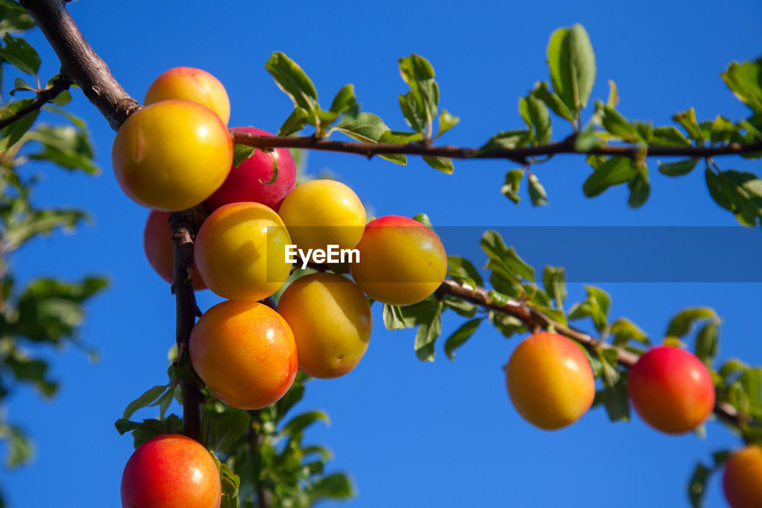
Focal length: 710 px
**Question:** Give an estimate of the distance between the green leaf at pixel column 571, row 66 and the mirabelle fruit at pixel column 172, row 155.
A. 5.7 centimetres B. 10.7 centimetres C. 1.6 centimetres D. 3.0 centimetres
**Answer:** B

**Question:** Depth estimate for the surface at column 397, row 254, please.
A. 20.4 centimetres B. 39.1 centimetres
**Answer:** A

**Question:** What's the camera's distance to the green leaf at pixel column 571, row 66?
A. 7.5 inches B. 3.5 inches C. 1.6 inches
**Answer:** A

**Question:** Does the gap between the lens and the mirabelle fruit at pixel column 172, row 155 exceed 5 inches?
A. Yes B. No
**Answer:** A

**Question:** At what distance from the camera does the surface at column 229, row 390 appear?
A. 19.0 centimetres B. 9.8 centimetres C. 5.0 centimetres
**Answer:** A

